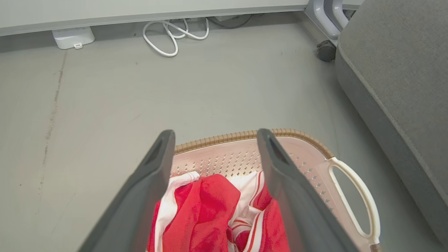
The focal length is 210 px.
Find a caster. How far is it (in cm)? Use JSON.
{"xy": [325, 50], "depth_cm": 65.1}
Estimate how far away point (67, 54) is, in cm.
54.8
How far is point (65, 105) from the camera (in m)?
0.47
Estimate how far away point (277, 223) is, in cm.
27.9
